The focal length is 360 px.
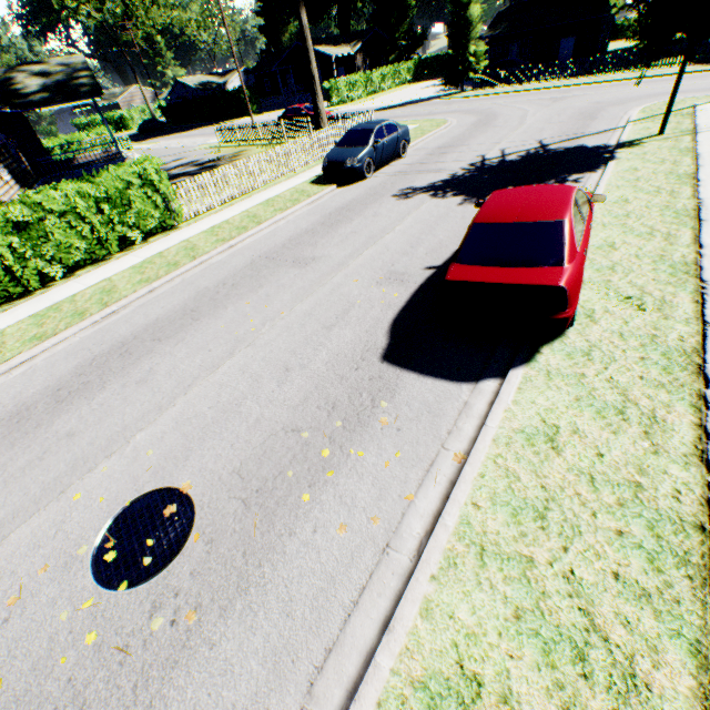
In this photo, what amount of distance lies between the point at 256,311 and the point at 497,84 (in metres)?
34.5

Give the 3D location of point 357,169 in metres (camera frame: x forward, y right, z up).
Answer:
(13.84, 0.11, 7.25)

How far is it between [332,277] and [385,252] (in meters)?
1.63

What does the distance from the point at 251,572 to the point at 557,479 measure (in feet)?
10.8

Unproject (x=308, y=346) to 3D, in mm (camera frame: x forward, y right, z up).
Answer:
(6348, -823, 149)

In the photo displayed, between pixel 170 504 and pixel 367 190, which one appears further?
pixel 367 190

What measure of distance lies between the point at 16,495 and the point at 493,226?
7.72 m

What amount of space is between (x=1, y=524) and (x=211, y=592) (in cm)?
320

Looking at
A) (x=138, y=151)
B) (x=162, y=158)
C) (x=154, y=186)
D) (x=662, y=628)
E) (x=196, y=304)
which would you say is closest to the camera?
(x=662, y=628)

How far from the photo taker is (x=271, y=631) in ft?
10.5

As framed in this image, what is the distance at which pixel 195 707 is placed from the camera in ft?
9.44

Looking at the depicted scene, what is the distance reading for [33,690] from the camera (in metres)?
3.12

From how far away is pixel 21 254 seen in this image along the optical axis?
978 cm

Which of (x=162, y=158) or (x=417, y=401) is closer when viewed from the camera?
(x=417, y=401)

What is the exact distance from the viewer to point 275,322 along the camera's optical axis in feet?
23.4

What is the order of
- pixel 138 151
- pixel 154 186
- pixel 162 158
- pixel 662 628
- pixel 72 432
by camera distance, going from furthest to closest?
pixel 138 151 → pixel 162 158 → pixel 154 186 → pixel 72 432 → pixel 662 628

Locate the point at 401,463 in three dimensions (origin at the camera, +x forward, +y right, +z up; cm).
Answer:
(430, 56, -131)

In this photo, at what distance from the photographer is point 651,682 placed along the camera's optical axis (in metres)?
2.52

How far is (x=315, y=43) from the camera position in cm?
4681

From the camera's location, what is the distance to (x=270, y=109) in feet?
174

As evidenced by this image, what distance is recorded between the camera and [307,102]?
162ft

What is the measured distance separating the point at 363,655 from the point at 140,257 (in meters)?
11.9
